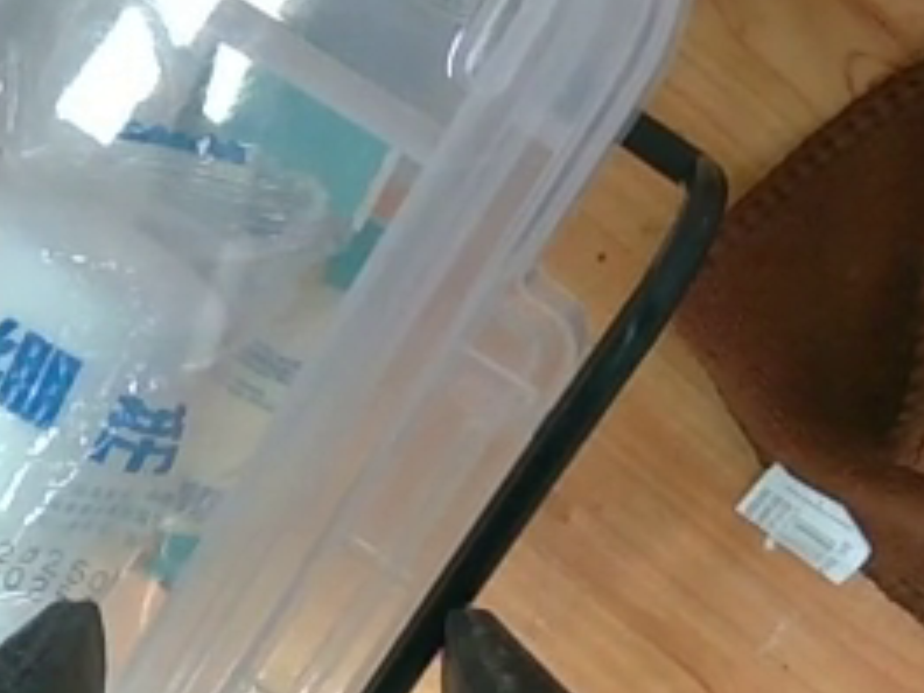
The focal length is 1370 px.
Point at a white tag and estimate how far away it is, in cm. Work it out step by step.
Position in the image: (803, 523)
Endpoints: (749, 490), (865, 561)
Span in pixels = sqrt((865 - 749)^2 + (561 - 490)^2) = 136 px
Actual span ≈ 2.5 cm
Depth = focal length * actual span / span in pixels = 1370 * 2.5 / 136 = 25.2 cm
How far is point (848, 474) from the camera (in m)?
0.243
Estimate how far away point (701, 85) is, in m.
0.247
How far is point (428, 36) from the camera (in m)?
0.134
